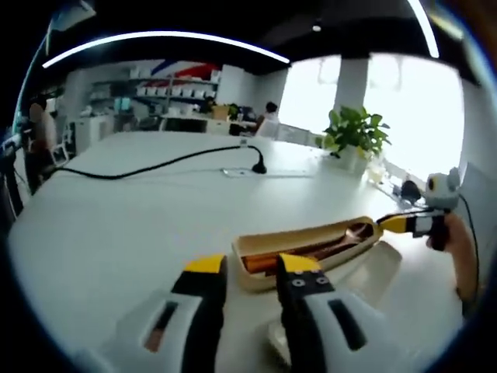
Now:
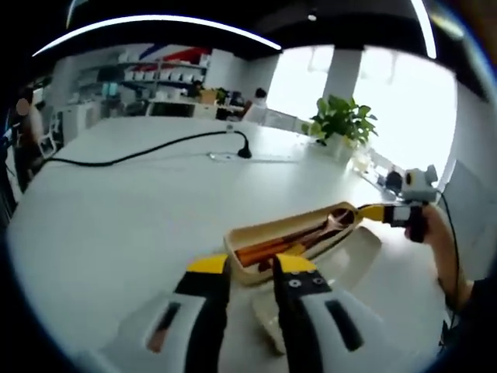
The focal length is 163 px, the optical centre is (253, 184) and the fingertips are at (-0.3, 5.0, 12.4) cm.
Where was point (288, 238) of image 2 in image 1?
[301, 250]
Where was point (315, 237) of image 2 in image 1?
[330, 249]
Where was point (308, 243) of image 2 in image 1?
[322, 255]
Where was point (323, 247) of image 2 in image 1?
[340, 260]
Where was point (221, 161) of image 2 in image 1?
[235, 176]
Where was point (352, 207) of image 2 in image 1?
[371, 221]
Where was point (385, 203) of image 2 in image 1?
[405, 214]
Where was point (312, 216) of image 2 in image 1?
[328, 230]
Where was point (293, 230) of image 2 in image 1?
[307, 242]
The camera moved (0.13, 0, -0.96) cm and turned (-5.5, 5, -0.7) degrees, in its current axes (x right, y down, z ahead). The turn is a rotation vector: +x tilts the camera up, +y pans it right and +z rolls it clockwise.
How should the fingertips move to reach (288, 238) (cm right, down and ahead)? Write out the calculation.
In image 1: (301, 250)
Lens distortion: small
Corrected for the turn = (301, 250) rotated by (5.5, -5, 0.7) degrees = (284, 232)
Shift in y = 232 - 238 = -6 px, too small to triangulate
Depth ≈ 16.9 cm
Right of the camera ≈ 3.8 cm
Down from the camera ≈ 6.0 cm
From the fingertips = (right, down, depth) - fingertips = (3.8, 6.0, 16.9) - (-0.3, 5.0, 12.4) = (4.1, 1.0, 4.5) cm
Between the fingers? no
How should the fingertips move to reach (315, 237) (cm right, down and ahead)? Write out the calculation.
In image 1: (330, 249)
Lens distortion: too large to triangulate
Depth ≈ 17.5 cm
Right of the camera ≈ 7.3 cm
Down from the camera ≈ 6.3 cm
From the fingertips = (right, down, depth) - fingertips = (7.3, 6.3, 17.5) - (-0.3, 5.0, 12.4) = (7.6, 1.3, 5.1) cm
Between the fingers? no
